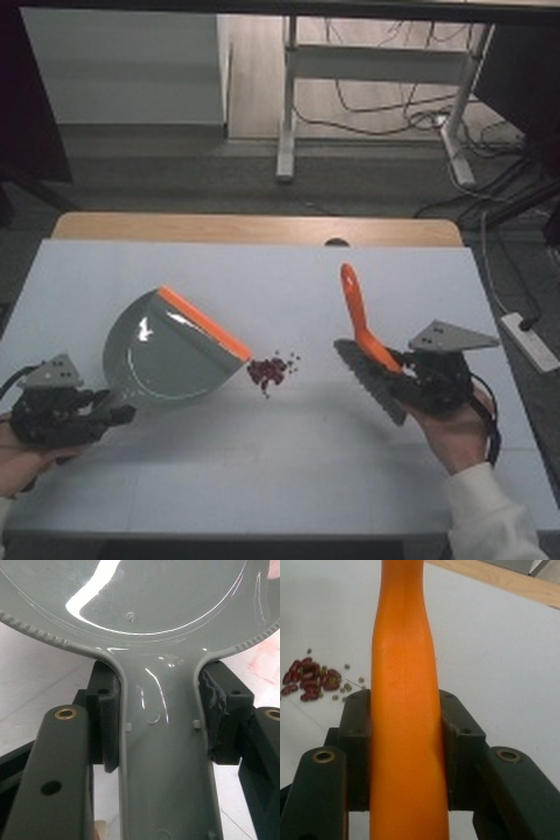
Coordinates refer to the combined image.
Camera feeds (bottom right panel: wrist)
**Question:** Pixel x=385, y=756 closer than 10 centimeters to the lens?
**Answer:** yes

**Question:** What is the distance between the camera and the beans near x=312, y=680? Answer in centimetres.
**Answer:** 25 centimeters

**Question:** In this picture, how far from the camera is the handle near x=404, y=659? Answer in centimetres.
**Answer:** 10 centimeters

